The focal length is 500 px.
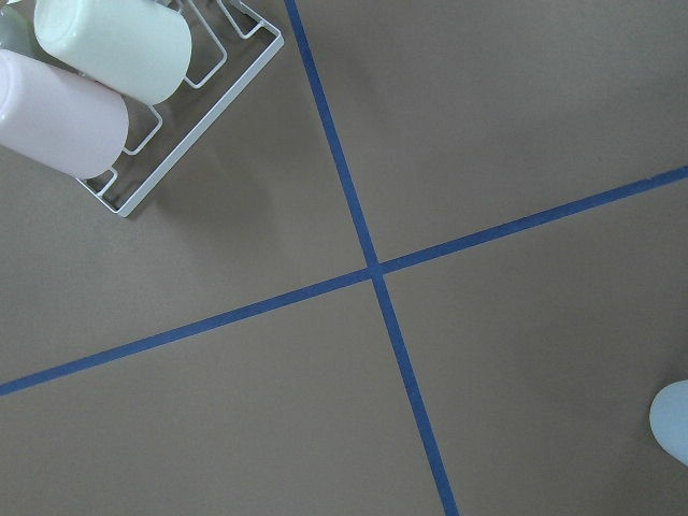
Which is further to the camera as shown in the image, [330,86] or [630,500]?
[330,86]

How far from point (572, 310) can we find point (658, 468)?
128 mm

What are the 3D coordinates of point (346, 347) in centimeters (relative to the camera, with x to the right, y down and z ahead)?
(0.2, 7.2, 41.1)

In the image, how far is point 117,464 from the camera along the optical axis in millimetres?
418

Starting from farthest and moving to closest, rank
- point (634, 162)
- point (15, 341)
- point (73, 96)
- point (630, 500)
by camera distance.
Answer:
point (15, 341), point (634, 162), point (630, 500), point (73, 96)

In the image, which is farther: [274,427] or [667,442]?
[274,427]

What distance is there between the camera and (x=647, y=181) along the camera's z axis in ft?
1.326

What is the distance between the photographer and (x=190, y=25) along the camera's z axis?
48.4 cm

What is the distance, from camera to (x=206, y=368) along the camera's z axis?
42.3 cm

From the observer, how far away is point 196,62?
0.474 m

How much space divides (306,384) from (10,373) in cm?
27.1

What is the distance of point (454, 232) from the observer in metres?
0.417

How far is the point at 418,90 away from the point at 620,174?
18.3 cm

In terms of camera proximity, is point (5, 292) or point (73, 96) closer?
point (73, 96)

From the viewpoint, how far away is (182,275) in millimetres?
442

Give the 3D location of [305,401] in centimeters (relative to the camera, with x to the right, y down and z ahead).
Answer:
(-3.2, 11.5, 40.8)

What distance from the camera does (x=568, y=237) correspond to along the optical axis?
1.326 feet

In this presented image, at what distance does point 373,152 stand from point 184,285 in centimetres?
20.4

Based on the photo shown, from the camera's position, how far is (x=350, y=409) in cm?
40.2

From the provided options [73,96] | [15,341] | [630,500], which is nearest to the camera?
[73,96]

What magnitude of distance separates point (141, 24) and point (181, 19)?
0.133ft

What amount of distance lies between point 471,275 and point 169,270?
0.262 meters

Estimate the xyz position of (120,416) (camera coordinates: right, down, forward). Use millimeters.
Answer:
(-190, 133, 425)
